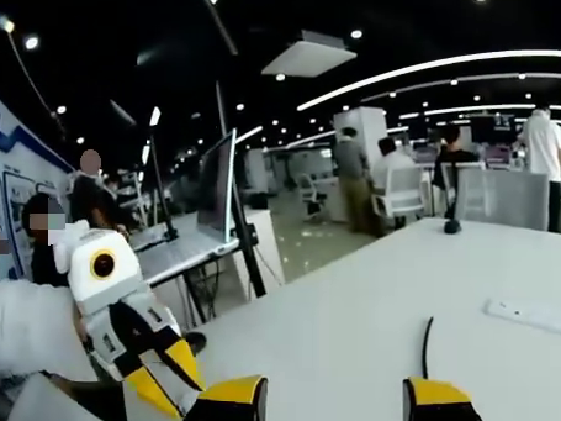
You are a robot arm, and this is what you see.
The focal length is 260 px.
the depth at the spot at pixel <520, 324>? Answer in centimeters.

25.6

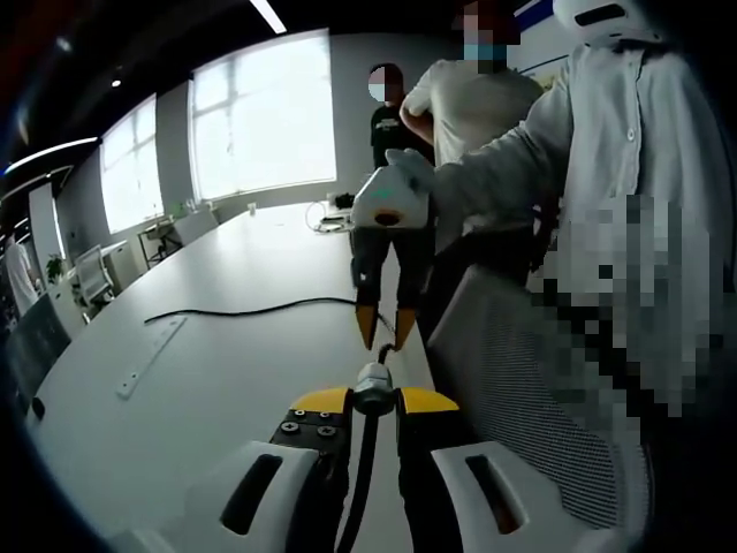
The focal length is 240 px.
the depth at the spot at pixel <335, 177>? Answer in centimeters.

222.0

